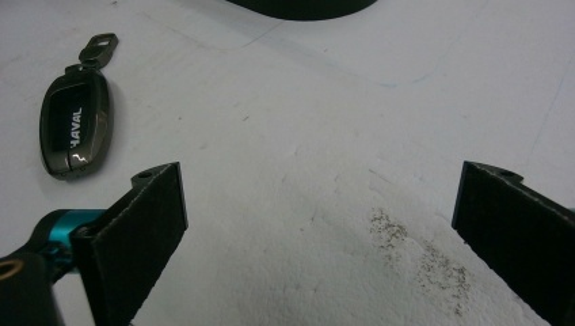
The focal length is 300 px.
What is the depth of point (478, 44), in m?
0.219
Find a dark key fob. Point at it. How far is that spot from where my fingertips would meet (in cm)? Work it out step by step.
Where the fingertips would meet: at (310, 179), depth: about 11.2 cm
Dark key fob: at (76, 114), depth: about 17.7 cm
Forward = object depth - fingertip depth = 17.7 - 11.2 = 6.5 cm
Right of the fingertips: about -13.6 cm
Down from the fingertips: about -3.5 cm
Distance = sqrt(forward^2 + right^2 + down^2) = sqrt(6.5^2 + (-13.6)^2 + (-3.5)^2) = 15.5 cm
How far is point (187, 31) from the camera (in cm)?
25.4
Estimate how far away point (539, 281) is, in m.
0.067
